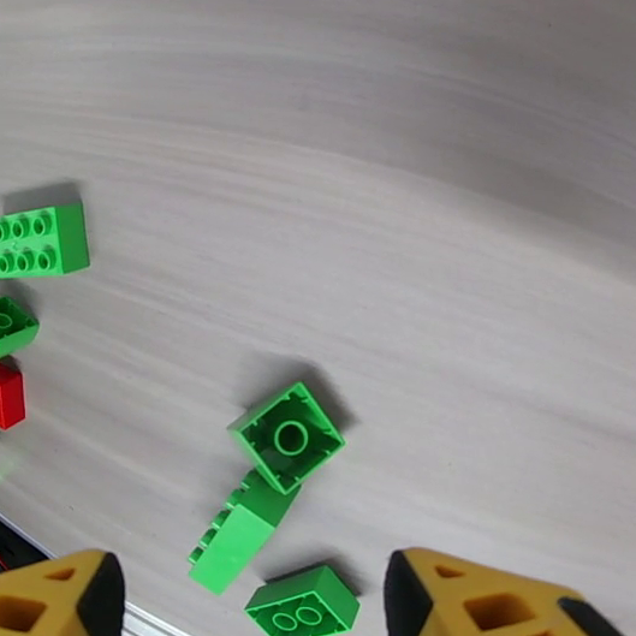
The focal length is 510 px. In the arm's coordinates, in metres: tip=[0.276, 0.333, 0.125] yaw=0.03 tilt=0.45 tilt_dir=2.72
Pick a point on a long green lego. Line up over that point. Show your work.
Long green lego: at (307, 606)
Spot straight below the gripper: (389, 378)
Gap right in the picture ≈ -0.022 m
Gap up in the picture ≈ -0.114 m
Picture right, in the arm's axes = (cos(yaw), sin(yaw)) = (cos(0.03), sin(0.03)) = (1.000, 0.030)
Picture up, in the arm's axes = (-sin(yaw), cos(yaw)) = (-0.030, 1.000)
Move = gap right * picture right + gap up * picture up = -0.022 * (1.000, 0.030) + (-0.114) * (-0.030, 1.000) = (-0.019, -0.115) m
Goal = tip + move = (0.276, 0.333) + (-0.019, -0.115) = (0.257, 0.218) m
Distance to move = sqrt((-0.019)^2 + (-0.115)^2) = 0.117 m
Lined up before the move (within 0.02 m)? 0.117 >= 0.02, so no
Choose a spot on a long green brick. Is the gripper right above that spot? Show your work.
Long green brick: at (33, 243)
Spot straight below the gripper: (389, 378)
Gap right in the picture ≈ -0.159 m
Gap up in the picture ≈ 0.049 m
Picture right, in the arm's axes = (cos(yaw), sin(yaw)) = (cos(0.03), sin(0.03)) = (1.000, 0.030)
Picture up, in the arm's axes = (-sin(yaw), cos(yaw)) = (-0.030, 1.000)
Move = gap right * picture right + gap up * picture up = -0.159 * (1.000, 0.030) + 0.049 * (-0.030, 1.000) = (-0.160, 0.044) m
Goal = tip + move = (0.276, 0.333) + (-0.160, 0.044) = (0.116, 0.377) m
Distance to move = sqrt((-0.160)^2 + 0.044^2) = 0.166 m
Lined up (within 0.02 m)? 0.166 >= 0.02, so no
